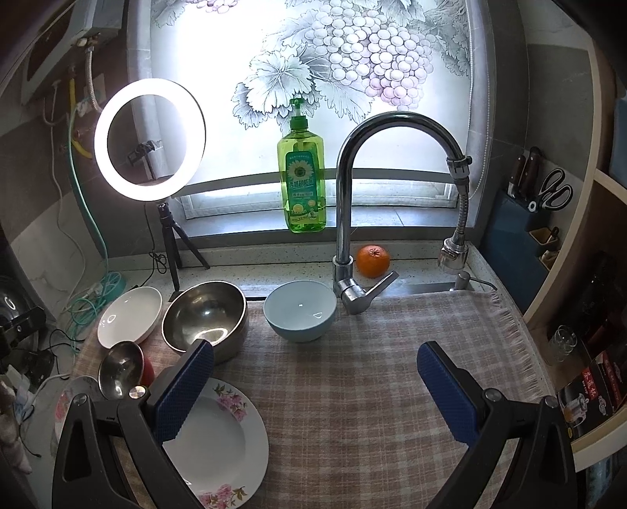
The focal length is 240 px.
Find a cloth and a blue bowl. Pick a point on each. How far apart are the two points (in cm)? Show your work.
Cloth: pixel (357, 432), depth ≈ 26.0 cm
Blue bowl: pixel (299, 310), depth ≈ 38.9 cm
Offset in the image plane ≈ 16.6 cm
Depth offset = 38.9 − 26.0 = 12.9 cm
Straight-line distance = √(offset in the image plane² + depth offset²) = √(16.6² + 12.9²) = 21.0 cm
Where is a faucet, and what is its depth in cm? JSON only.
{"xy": [453, 253], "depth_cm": 34.0}
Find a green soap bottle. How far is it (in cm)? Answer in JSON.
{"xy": [301, 149], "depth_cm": 40.9}
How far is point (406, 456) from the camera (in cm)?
22.3
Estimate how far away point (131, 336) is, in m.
0.379
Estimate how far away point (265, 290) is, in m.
0.520
